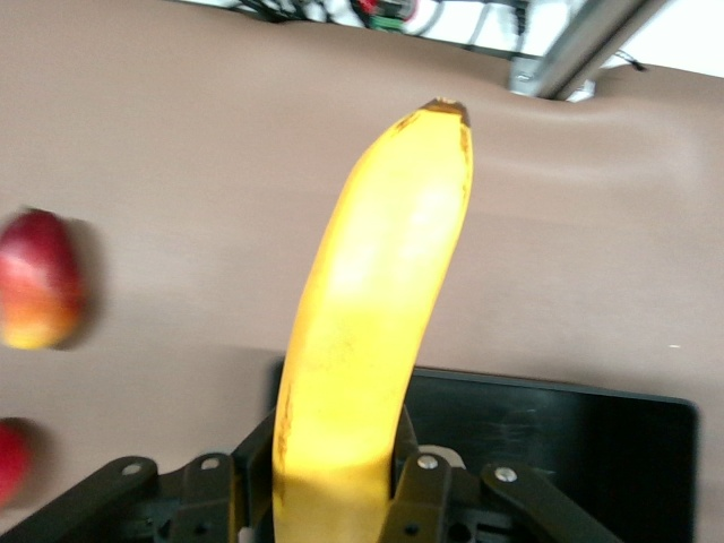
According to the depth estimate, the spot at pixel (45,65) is 17 inches from the camera.
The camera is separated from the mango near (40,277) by 14 inches.
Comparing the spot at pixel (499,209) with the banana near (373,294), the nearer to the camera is the banana near (373,294).
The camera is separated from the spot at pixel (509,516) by 4 inches.
